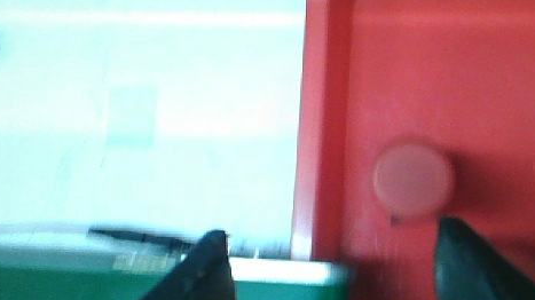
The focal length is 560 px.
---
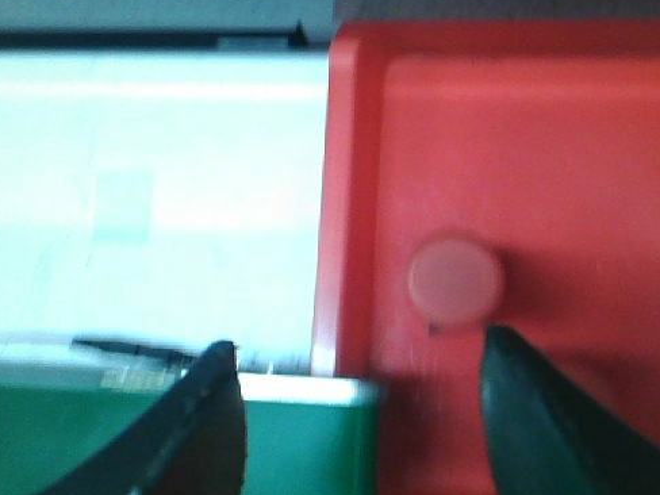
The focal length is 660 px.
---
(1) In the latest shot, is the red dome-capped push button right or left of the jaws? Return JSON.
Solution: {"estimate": "right"}
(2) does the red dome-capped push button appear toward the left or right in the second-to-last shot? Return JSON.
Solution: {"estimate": "right"}
